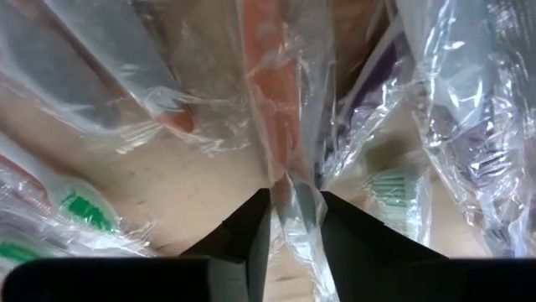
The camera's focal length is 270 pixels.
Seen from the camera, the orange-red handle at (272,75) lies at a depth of seven centimetres.
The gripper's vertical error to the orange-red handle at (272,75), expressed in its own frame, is five centimetres up.
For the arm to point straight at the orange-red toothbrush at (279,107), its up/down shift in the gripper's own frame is four centimetres up.
